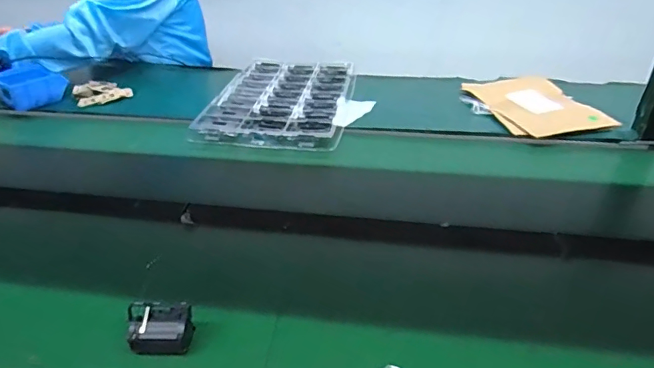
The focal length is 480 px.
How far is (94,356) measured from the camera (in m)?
0.527

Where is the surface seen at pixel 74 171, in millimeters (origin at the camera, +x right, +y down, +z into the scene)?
(-556, -28, 1037)

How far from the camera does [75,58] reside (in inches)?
42.76

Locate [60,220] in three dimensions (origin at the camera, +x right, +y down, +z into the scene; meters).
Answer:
(-0.441, 0.061, 0.778)

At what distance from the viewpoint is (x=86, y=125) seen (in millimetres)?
1019

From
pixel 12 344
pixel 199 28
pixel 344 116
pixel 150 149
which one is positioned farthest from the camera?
pixel 199 28

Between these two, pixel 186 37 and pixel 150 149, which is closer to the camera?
pixel 150 149

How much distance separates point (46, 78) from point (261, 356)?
78.9 cm

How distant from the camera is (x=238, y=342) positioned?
55.5 centimetres

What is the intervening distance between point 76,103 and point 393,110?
0.700 meters

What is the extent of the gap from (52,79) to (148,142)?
270 millimetres

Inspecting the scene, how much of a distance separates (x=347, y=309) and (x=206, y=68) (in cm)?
94.9

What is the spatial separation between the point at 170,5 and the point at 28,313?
888 millimetres

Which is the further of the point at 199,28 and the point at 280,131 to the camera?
the point at 199,28

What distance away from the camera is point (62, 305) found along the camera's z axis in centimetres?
60.1

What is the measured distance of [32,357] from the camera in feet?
1.691

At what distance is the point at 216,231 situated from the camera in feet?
2.406

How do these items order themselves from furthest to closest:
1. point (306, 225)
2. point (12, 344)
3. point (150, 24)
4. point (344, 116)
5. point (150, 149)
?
point (150, 24), point (344, 116), point (150, 149), point (306, 225), point (12, 344)

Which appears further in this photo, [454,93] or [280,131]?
[454,93]

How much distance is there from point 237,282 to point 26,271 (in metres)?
0.348

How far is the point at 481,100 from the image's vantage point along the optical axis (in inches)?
42.40

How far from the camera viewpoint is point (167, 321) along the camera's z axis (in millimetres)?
521

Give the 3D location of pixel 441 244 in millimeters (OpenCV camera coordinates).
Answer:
(161, 86, 694)
